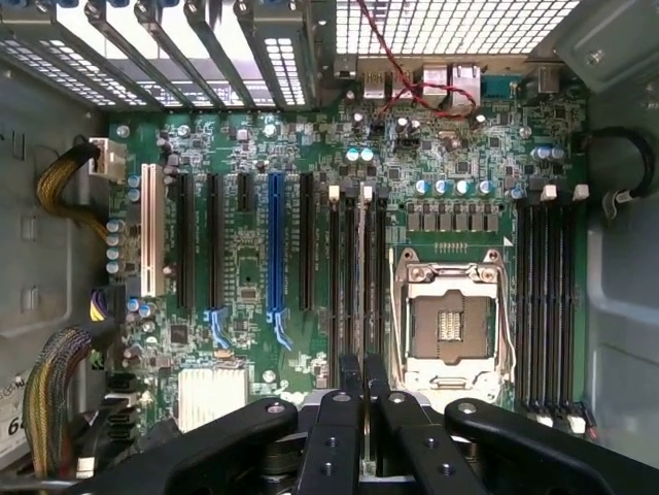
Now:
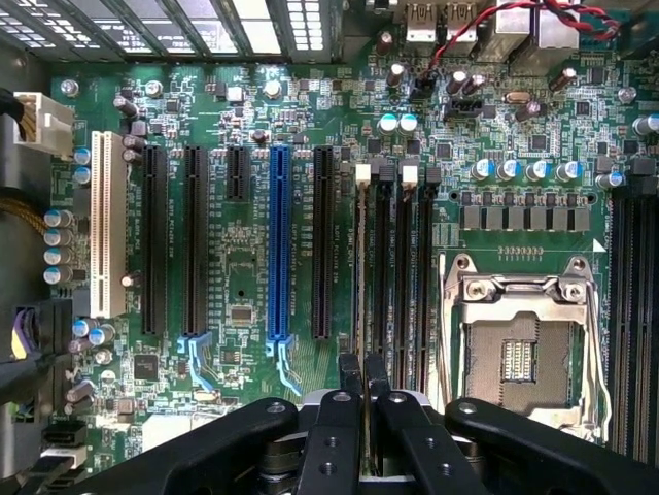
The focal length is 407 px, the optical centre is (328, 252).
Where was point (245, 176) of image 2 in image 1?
[250, 194]
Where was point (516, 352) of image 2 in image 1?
[449, 319]
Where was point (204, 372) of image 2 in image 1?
[222, 336]
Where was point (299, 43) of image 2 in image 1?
[287, 99]
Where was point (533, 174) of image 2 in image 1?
[458, 191]
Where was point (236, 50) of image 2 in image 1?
[242, 103]
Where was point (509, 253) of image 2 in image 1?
[442, 247]
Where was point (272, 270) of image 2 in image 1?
[270, 262]
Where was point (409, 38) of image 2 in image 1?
[365, 96]
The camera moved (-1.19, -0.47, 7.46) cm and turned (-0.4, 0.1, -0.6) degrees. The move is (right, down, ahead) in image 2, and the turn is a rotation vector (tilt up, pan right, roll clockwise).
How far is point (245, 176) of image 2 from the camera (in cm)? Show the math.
Match in image 1: (250, 194)
Lens distortion: small
Without the rotation = (250, 194) rotated by (0.4, -0.1, 0.6) degrees = (250, 190)
Parallax in y = 190 - 176 = 14 px
Pixels from centre = 190 - 252 = -62 px
Depth = (focal length · move down - pixels from centre · move ahead) / parallax = (407 · (-0.47) - (-62) · 7.46) / 14 = (-191.29 - (-462.52)) / 14 = 271.23 / 14 = 19.4 cm
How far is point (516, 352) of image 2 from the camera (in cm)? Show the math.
Match in image 1: (449, 319)
Lens distortion: small
Without the rotation = (449, 319) rotated by (0.4, -0.1, 0.6) degrees = (447, 317)
Parallax in x = 447 - 516 = -69 px
Pixels from centre = 447 - 328 = 119 px
Depth = (focal length · move right - pixels from centre · move ahead) / parallax = (407 · (-1.19) - 119 · 7.46) / (-69) = (-484.33 - 887.74) / (-69) = -1372.07 / (-69) = 19.9 cm
